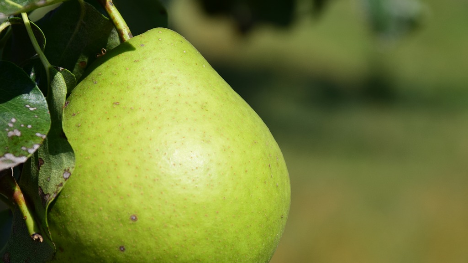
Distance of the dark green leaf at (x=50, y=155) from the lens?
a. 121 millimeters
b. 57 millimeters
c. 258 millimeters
c
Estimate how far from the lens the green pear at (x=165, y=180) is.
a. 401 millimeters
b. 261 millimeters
b
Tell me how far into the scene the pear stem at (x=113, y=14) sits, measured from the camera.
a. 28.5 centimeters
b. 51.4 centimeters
a
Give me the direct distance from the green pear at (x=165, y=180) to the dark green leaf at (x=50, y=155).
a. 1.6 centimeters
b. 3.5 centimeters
b
